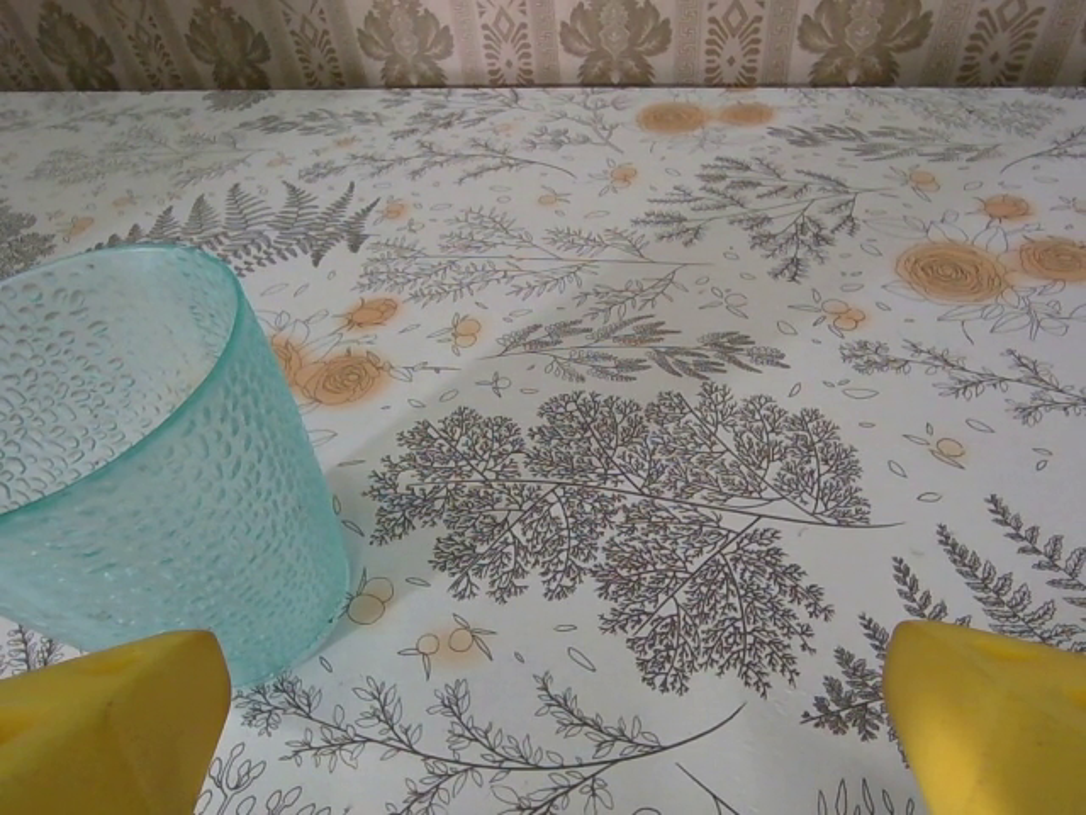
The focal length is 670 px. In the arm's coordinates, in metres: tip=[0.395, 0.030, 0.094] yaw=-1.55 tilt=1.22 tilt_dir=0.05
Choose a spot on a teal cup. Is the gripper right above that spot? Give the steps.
Teal cup: pixel (153, 459)
Where the gripper would land: (590, 808)
Error right in the image ~ -0.063 m
Error up in the image ~ 0.029 m
Image right, in the arm's axes = (cos(yaw), sin(yaw)) = (cos(-1.55), sin(-1.55)) = (0.021, -1.000)
Image up, in the arm's axes = (-sin(yaw), cos(yaw)) = (1.000, 0.021)
Move = error right * image right + error up * image up = -0.063 * (0.021, -1.000) + 0.029 * (1.000, 0.021) = (0.028, 0.064) m
Goal = tip + move = (0.395, 0.030) + (0.028, 0.064) = (0.423, 0.094) m
Distance to move = sqrt(0.028**2 + 0.064**2) = 0.070 m
Lined up (within 0.02 m)? 0.070 >= 0.02, so no
